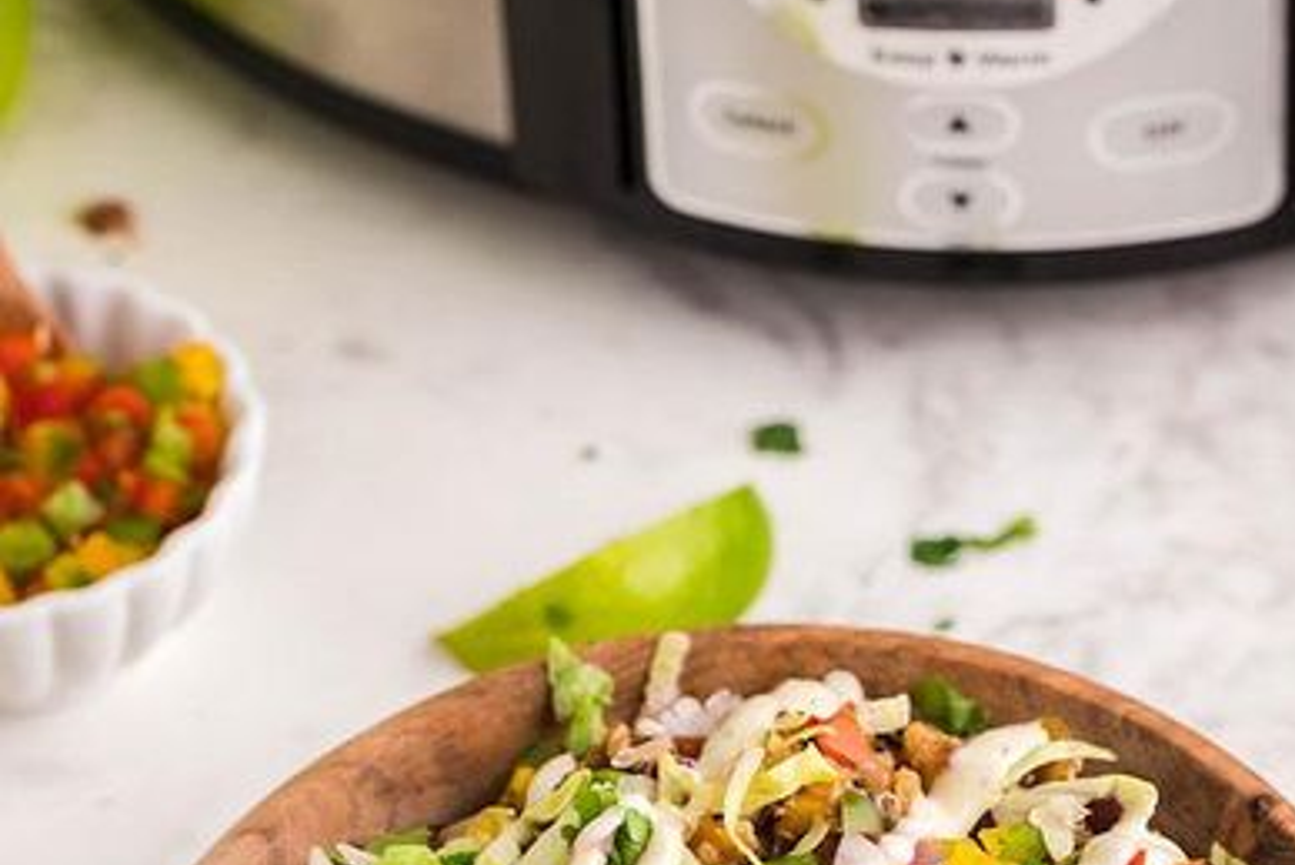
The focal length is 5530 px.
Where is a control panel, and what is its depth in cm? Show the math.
Location: (962, 71)
Opposite edges: (642, 58), (1283, 78)
Apparent size = sqrt((1283 - 642)^2 + (78 - 58)^2) = 641 px
True size: about 10.8 cm
Distance = focal length * true size / apparent size = 5530 * 10.8 / 641 = 93.2 cm
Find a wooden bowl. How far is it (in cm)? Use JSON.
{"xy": [448, 786], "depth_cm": 85.2}
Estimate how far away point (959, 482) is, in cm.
96.8
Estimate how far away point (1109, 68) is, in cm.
92.1
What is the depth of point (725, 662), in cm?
85.6
